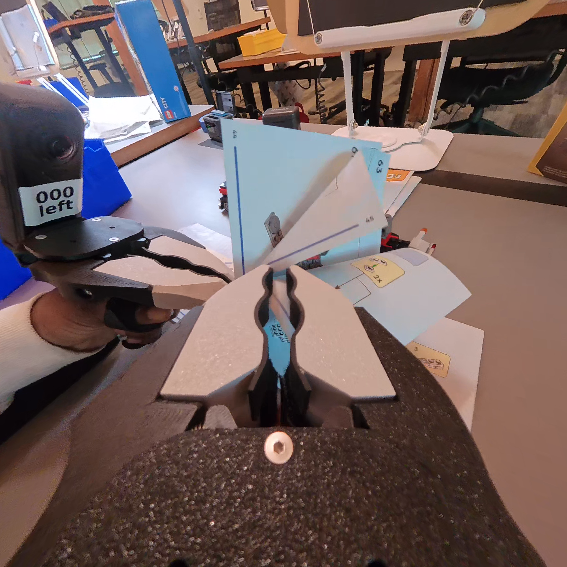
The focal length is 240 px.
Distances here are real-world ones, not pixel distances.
(1) What is the direct line distance between the spot at pixel column 17, row 10 and the spot at pixel column 389, row 71? No need to be exact. Say it as you would aloud.
Solution: one hundred seventy-four inches
(2) I want the one farther from the camera, the spot at pixel column 399, row 62 or the upright page @ column 291, row 184.
Solution: the spot at pixel column 399, row 62
(3) Estimate how far from the lens the spot at pixel column 261, row 228 is. No need to be exact. Say it as you would aloud.
Solution: five inches
(4) What's the z-distance of the spot at pixel column 357, row 178 from the camera? No need to be exact. Say it as you would aloud.
Solution: five inches
(5) Measure how far the spot at pixel column 90, row 265 and the upright page @ column 291, row 184 are from each other. No need to be exact. Say it as you would aloud.
Solution: five inches
(6) Depth check: which is nearer the camera, the spot at pixel column 90, row 265 or the spot at pixel column 17, row 10?
Solution: the spot at pixel column 90, row 265
(7) Where along the depth axis is the spot at pixel column 160, row 135, counting from the camera? No need to be exact. Say it as you would aloud.
Solution: twenty-five inches
(8) In three-dimensional space, how far apart are the spot at pixel column 357, row 178 and the spot at pixel column 399, row 62? No need to be exact. Say it as you would aloud.
Solution: one hundred ninety-five inches
